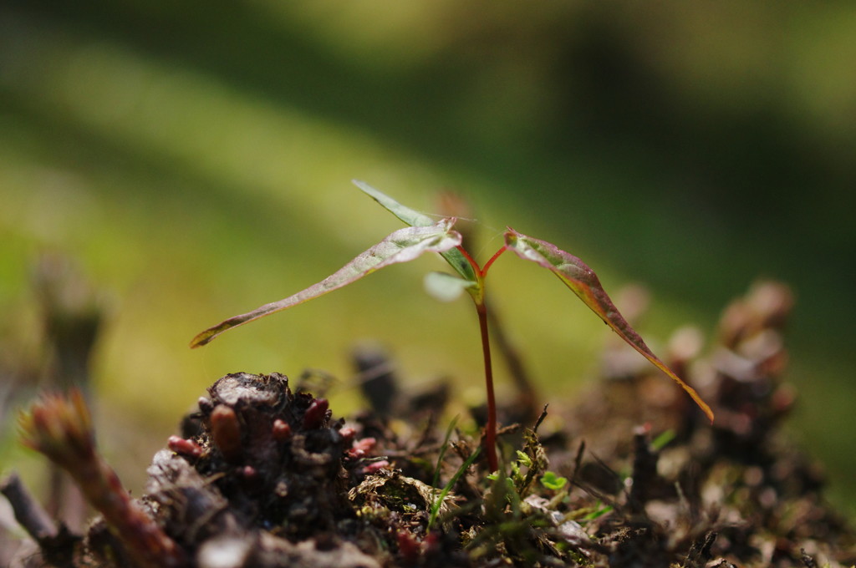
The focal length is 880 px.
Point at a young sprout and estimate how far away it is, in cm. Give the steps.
Pixel: (464, 282)
Edge pixels: (194, 338), (708, 406)
Span in the image = sqrt((708 - 194)^2 + (406 - 338)^2) = 518 px
Real span ≈ 7.0 cm
Depth = focal length * real span / span in the image = 880 * 7.0 / 518 = 11.9 cm
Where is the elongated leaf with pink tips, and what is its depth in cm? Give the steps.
Pixel: (354, 271)
Edge pixels: (190, 343), (455, 220)
Span in the image = sqrt((455 - 190)^2 + (343 - 220)^2) = 292 px
Real span ≈ 3.9 cm
Depth = focal length * real span / span in the image = 880 * 3.9 / 292 = 11.8 cm
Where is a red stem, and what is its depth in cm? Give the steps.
Pixel: (487, 357)
Edge pixels: (461, 246), (494, 470)
Span in the image = sqrt((494 - 461)^2 + (470 - 246)^2) = 226 px
Real span ≈ 3.4 cm
Depth = focal length * real span / span in the image = 880 * 3.4 / 226 = 13.2 cm
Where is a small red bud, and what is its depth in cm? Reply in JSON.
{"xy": [226, 432], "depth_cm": 11.6}
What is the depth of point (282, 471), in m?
0.119
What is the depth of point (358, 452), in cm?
13.5
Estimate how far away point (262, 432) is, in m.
0.119
